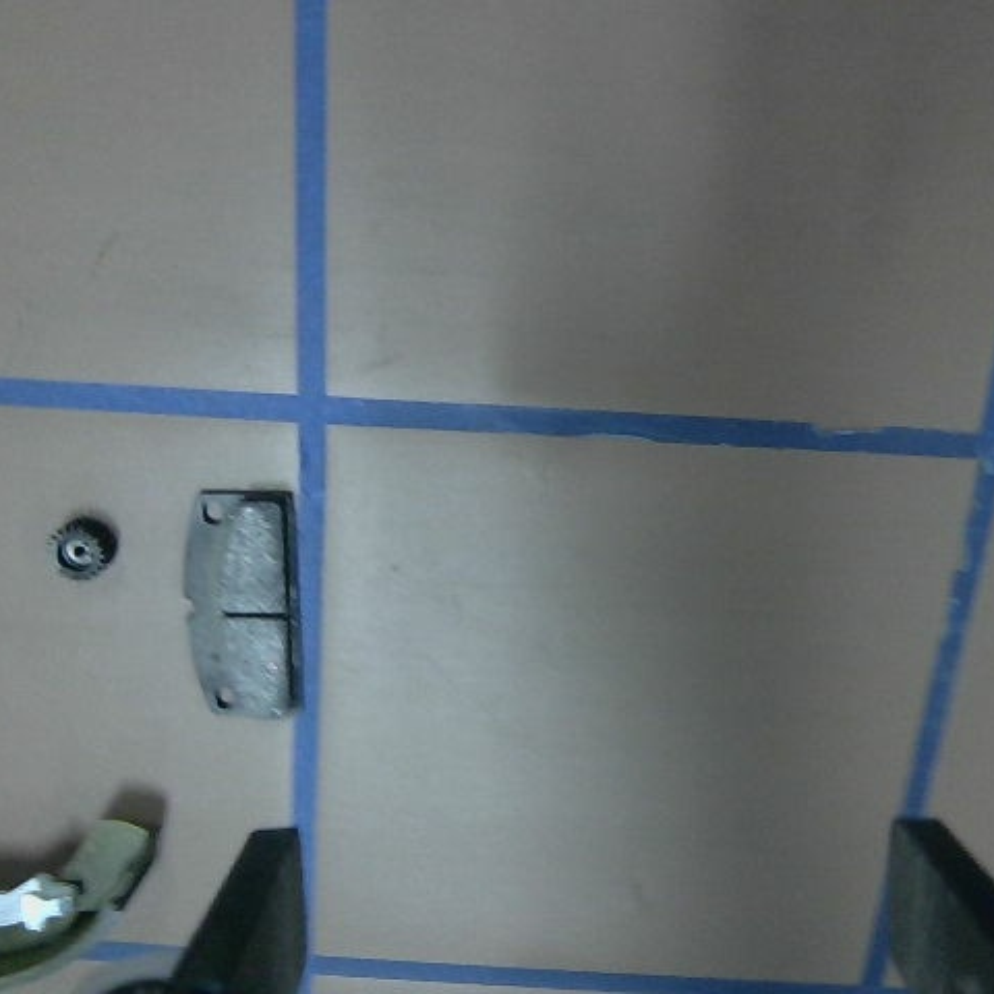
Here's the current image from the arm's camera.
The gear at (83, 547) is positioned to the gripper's left.
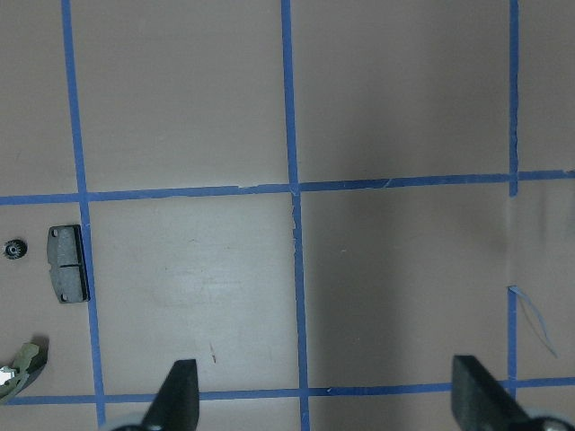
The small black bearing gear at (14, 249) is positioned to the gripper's left.
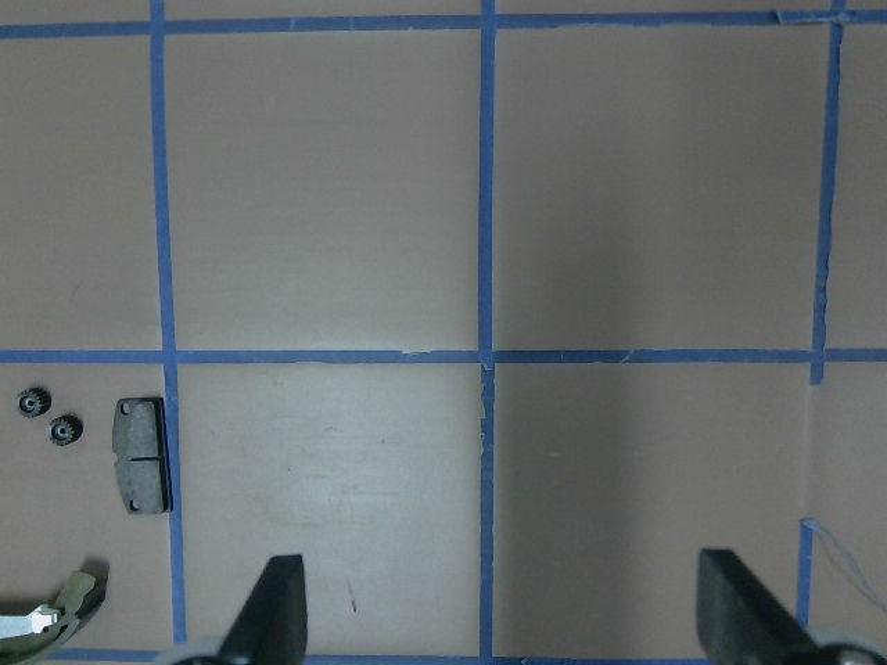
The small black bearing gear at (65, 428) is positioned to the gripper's left.
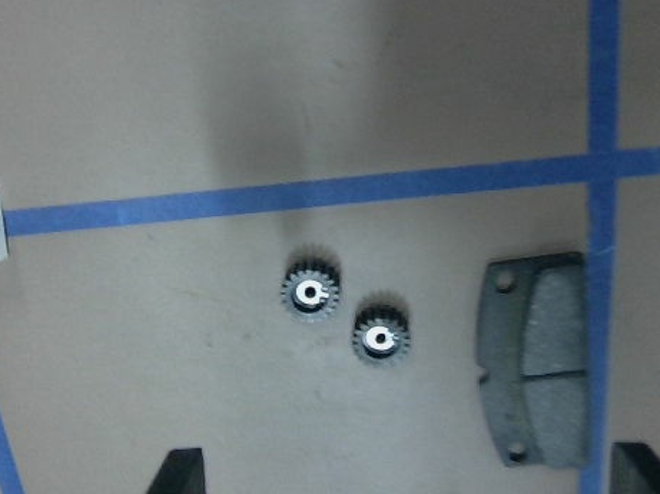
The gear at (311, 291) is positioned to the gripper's left.
